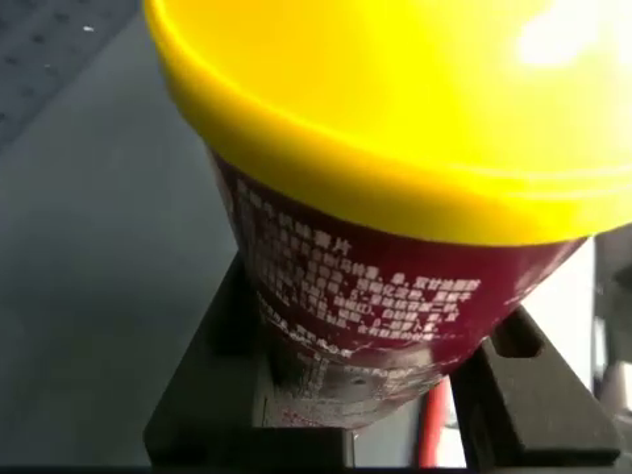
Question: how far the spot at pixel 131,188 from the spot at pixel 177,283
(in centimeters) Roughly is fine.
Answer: 7 centimeters

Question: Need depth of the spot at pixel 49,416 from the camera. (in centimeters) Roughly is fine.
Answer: 19 centimeters

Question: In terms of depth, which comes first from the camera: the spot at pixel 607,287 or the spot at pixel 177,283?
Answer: The spot at pixel 177,283

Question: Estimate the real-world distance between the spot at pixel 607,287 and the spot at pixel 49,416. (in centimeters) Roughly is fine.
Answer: 53 centimeters

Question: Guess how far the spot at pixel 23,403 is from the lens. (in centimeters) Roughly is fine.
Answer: 20 centimeters

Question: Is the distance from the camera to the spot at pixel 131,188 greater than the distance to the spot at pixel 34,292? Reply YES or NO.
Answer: YES

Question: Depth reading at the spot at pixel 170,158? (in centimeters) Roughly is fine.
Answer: 28 centimeters

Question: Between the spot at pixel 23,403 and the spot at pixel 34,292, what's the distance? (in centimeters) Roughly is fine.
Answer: 6 centimeters

